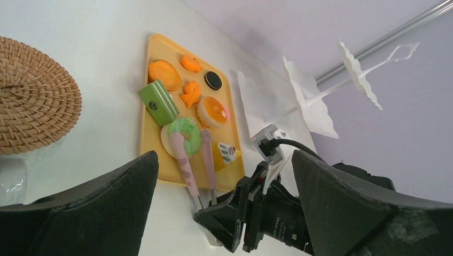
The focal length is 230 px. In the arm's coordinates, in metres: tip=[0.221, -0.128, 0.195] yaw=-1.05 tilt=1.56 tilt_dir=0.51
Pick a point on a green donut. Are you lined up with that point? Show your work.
Green donut: at (183, 125)
Spot straight below the gripper: (103, 220)
Offset right in the image: about 0.064 m
Offset up in the image: about 0.156 m
Image right, in the arm's axes = (cos(yaw), sin(yaw)) = (cos(-1.05), sin(-1.05)) = (0.498, -0.867)
Image up, in the arm's axes = (-sin(yaw), cos(yaw)) = (0.867, 0.498)
Move = offset right * image right + offset up * image up = 0.064 * (0.498, -0.867) + 0.156 * (0.867, 0.498) = (0.167, 0.022) m
Target = tip + move = (0.221, -0.128) + (0.167, 0.022) = (0.388, -0.106) m
Length of the move = sqrt(0.167^2 + 0.022^2) = 0.168 m
Lined up (within 0.02 m)? 0.168 >= 0.02, so no
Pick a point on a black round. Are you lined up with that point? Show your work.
Black round: at (212, 80)
Spot straight below the gripper: (103, 220)
Offset right in the image: about 0.132 m
Offset up in the image: about 0.341 m
Image right, in the arm's axes = (cos(yaw), sin(yaw)) = (cos(-1.05), sin(-1.05)) = (0.498, -0.867)
Image up, in the arm's axes = (-sin(yaw), cos(yaw)) = (0.867, 0.498)
Move = offset right * image right + offset up * image up = 0.132 * (0.498, -0.867) + 0.341 * (0.867, 0.498) = (0.361, 0.055) m
Target = tip + move = (0.221, -0.128) + (0.361, 0.055) = (0.582, -0.073) m
Length of the move = sqrt(0.361^2 + 0.055^2) = 0.365 m
Lined up (within 0.02 m)? 0.365 >= 0.02, so no
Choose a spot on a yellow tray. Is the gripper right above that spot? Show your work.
Yellow tray: at (165, 50)
Spot straight below the gripper: (103, 220)
Offset right in the image: about 0.011 m
Offset up in the image: about 0.339 m
Image right, in the arm's axes = (cos(yaw), sin(yaw)) = (cos(-1.05), sin(-1.05)) = (0.498, -0.867)
Image up, in the arm's axes = (-sin(yaw), cos(yaw)) = (0.867, 0.498)
Move = offset right * image right + offset up * image up = 0.011 * (0.498, -0.867) + 0.339 * (0.867, 0.498) = (0.299, 0.159) m
Target = tip + move = (0.221, -0.128) + (0.299, 0.159) = (0.520, 0.031) m
Length of the move = sqrt(0.299^2 + 0.159^2) = 0.339 m
Lined up (within 0.02 m)? 0.339 >= 0.02, so no
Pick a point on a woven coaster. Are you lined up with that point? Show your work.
Woven coaster: at (40, 93)
Spot straight below the gripper: (103, 220)
Offset right in the image: about -0.107 m
Offset up in the image: about 0.055 m
Image right, in the arm's axes = (cos(yaw), sin(yaw)) = (cos(-1.05), sin(-1.05)) = (0.498, -0.867)
Image up, in the arm's axes = (-sin(yaw), cos(yaw)) = (0.867, 0.498)
Move = offset right * image right + offset up * image up = -0.107 * (0.498, -0.867) + 0.055 * (0.867, 0.498) = (-0.006, 0.120) m
Target = tip + move = (0.221, -0.128) + (-0.006, 0.120) = (0.215, -0.008) m
Length of the move = sqrt((-0.006)^2 + 0.120^2) = 0.120 m
Lined up (within 0.02 m)? 0.120 >= 0.02, so no
